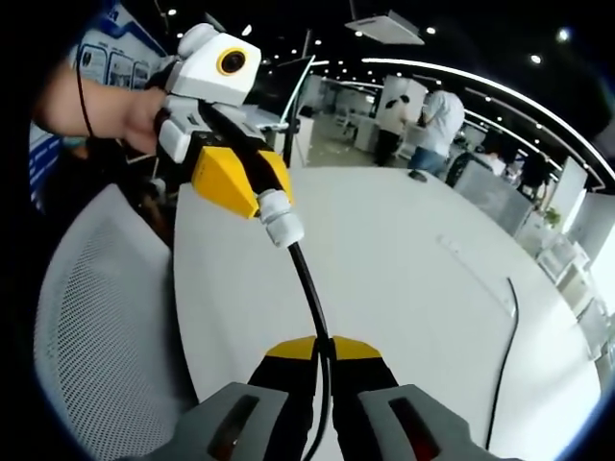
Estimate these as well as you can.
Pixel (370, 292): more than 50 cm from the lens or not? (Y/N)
N.
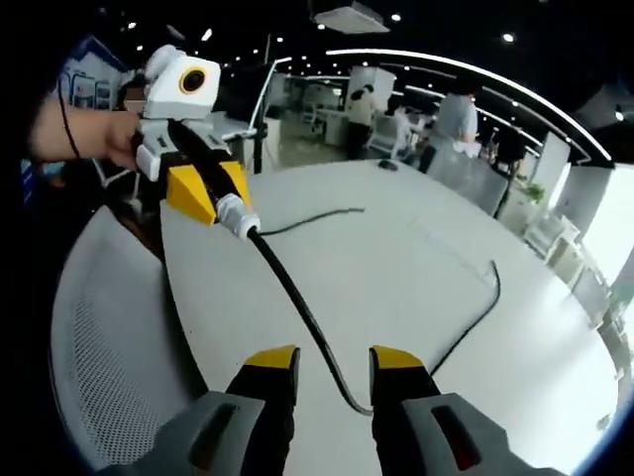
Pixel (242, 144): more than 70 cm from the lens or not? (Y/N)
Y.
